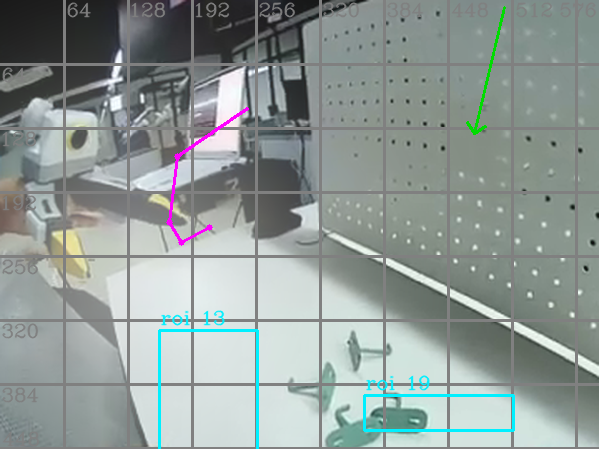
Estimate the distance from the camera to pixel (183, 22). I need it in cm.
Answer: 74.5
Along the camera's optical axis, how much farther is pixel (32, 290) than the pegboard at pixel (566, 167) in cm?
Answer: 4.9
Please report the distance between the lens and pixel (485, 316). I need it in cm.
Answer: 35.0
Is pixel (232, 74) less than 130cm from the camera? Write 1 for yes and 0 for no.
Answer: 1
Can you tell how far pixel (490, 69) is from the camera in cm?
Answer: 27.9
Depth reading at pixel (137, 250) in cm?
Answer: 299.3
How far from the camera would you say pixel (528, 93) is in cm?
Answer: 25.2
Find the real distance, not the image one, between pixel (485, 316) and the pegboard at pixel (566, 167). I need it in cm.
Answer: 19.7
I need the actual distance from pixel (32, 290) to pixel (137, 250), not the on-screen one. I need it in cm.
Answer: 296.7
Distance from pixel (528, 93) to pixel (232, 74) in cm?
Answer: 73.0
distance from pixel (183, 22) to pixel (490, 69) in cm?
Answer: 75.1
